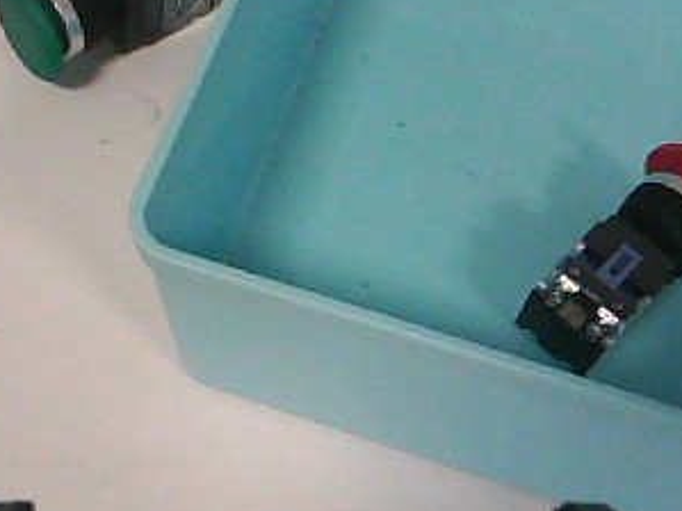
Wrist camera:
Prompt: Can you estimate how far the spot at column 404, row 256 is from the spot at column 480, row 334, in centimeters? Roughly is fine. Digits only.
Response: 4

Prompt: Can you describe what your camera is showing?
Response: A light blue open bin sits on a pale surface with a black, red-tipped electrical part inside it, and a similar part with a green end lies outside at the top left.

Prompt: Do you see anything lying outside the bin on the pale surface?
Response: Yes, there is something lying outside the bin.

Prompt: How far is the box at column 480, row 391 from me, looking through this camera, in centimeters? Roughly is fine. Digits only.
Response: 29

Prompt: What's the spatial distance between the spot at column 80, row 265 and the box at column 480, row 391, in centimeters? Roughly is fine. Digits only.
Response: 16

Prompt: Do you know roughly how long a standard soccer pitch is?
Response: A standard soccer pitch is roughly 105 metres long.

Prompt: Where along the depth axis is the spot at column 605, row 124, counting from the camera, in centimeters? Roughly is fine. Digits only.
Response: 43

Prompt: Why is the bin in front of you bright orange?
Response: It's light blue, not orange.

